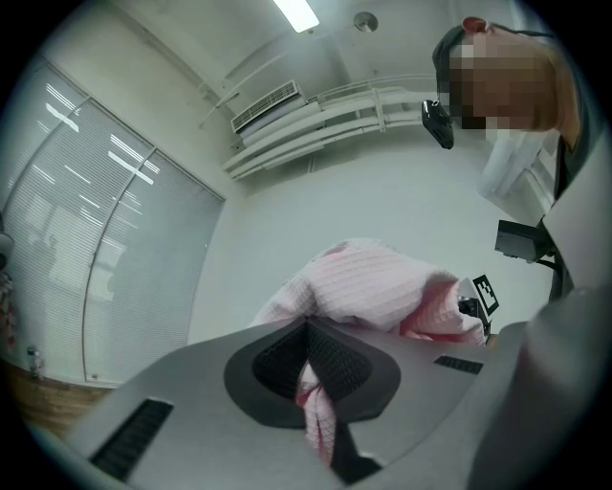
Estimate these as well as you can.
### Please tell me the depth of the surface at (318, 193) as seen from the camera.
Somewhere near 1.428 m.

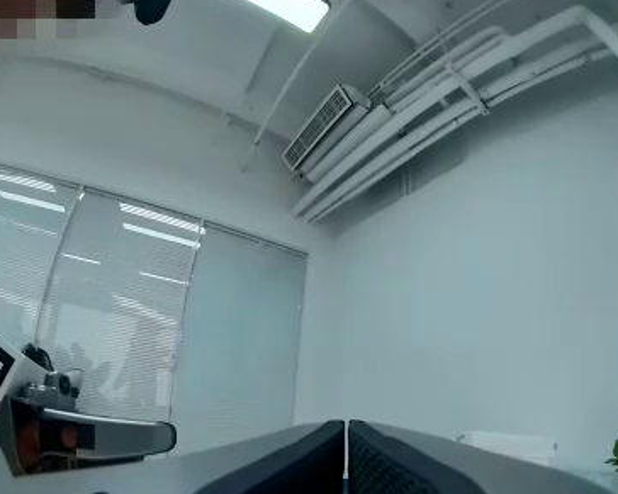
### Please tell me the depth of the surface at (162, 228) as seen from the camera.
Somewhere near 2.114 m.

